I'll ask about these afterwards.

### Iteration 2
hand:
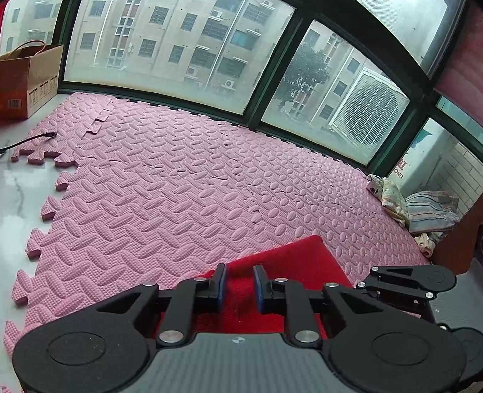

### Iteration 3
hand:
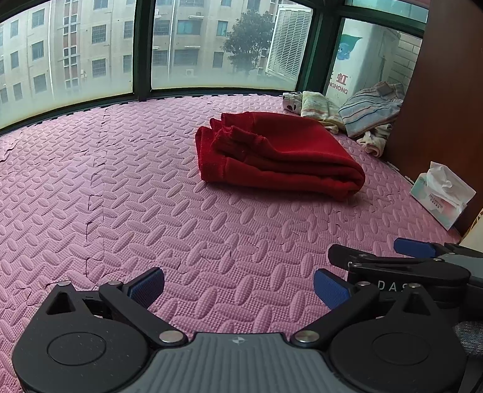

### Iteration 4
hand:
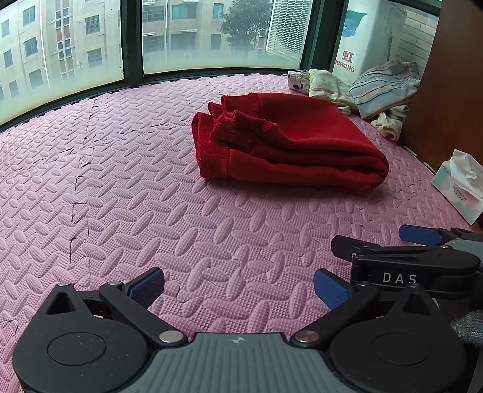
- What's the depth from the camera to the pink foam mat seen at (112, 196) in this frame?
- 24.3 cm
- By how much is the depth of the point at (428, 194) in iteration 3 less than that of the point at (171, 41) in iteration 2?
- 14.2 cm
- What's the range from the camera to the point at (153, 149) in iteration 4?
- 31.9 cm
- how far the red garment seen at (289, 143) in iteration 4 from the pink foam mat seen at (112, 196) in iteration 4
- 21.2 cm
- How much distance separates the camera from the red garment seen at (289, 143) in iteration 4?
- 25.3 cm
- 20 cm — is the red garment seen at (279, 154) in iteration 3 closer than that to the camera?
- No
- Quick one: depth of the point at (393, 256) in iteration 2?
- 44.8 cm
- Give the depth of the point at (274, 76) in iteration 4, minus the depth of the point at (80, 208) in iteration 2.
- 44.9 cm
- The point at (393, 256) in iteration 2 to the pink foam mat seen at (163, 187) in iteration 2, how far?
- 50.9 cm
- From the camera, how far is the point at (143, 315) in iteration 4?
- 6.7 cm
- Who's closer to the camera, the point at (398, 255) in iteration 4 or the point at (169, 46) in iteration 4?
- The point at (398, 255) in iteration 4
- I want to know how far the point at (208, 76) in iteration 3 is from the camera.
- 70.8 cm
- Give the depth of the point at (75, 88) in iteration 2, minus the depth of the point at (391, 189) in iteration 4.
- 15.6 cm
